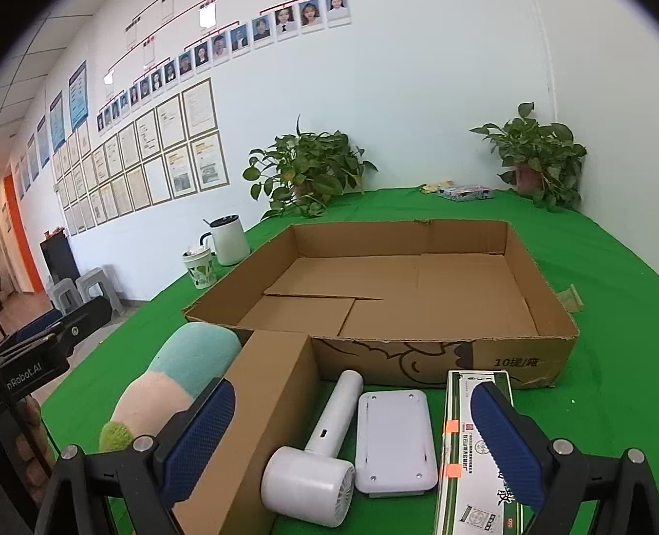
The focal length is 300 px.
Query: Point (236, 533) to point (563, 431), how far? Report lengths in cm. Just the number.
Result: 27.2
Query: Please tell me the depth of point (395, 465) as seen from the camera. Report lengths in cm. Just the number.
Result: 17.7
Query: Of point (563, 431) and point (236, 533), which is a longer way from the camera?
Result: point (563, 431)
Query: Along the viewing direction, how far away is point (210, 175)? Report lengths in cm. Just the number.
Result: 145.7
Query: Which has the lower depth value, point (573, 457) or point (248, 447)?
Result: point (573, 457)
